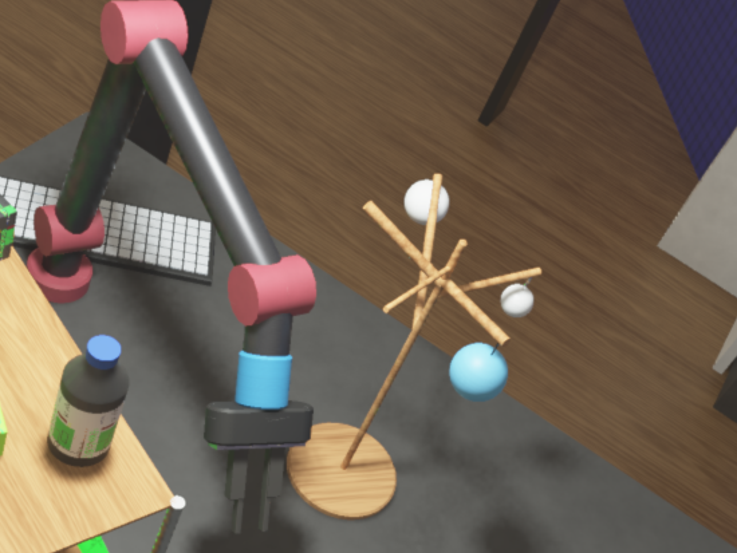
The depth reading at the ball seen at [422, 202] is 5 ft.
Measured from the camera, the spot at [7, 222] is 4 ft away.
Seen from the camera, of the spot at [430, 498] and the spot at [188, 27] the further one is the spot at [188, 27].
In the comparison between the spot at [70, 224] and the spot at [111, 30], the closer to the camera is the spot at [111, 30].
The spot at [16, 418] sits 4 ft from the camera.
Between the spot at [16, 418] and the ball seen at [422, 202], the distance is 2 ft.
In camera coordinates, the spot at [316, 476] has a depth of 5 ft.
